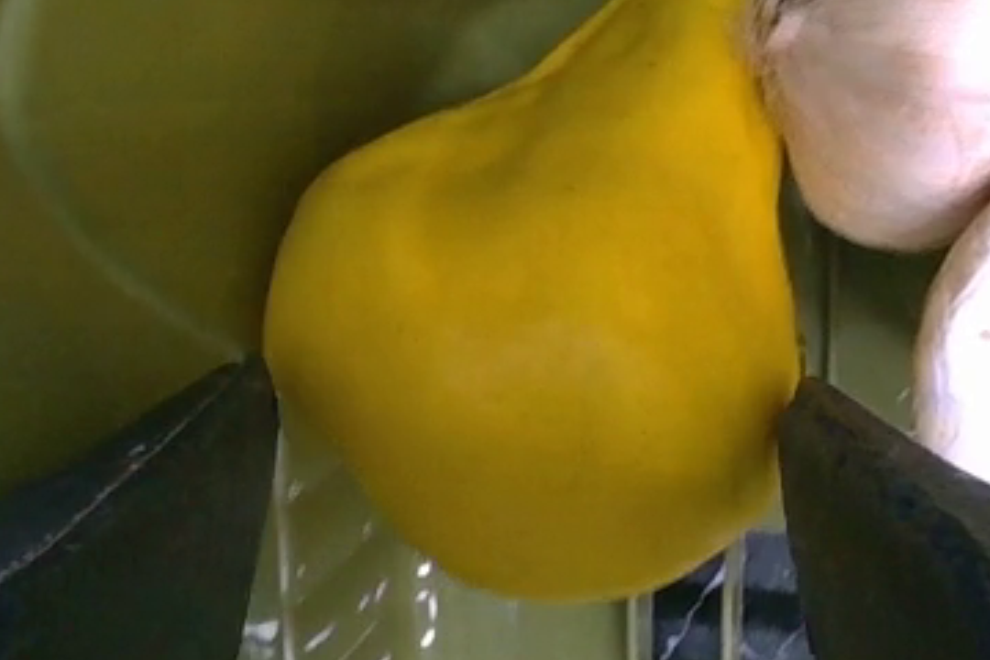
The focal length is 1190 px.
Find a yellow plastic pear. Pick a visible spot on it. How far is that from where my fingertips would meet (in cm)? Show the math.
Where the fingertips would meet: at (521, 398), depth ≈ 14.9 cm
Yellow plastic pear: at (529, 292), depth ≈ 13.5 cm
Forward = object depth - fingertip depth = 13.5 - 14.9 = -1.4 cm
Right of the fingertips ≈ 0.1 cm
Down from the fingertips ≈ -1.4 cm
Straight-line distance = sqrt(forward^2 + right^2 + down^2) = sqrt((-1.4)^2 + 0.1^2 + (-1.4)^2) = 2.0 cm
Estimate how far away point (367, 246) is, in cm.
14.4
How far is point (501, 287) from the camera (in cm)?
13.6
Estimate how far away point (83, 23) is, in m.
0.110
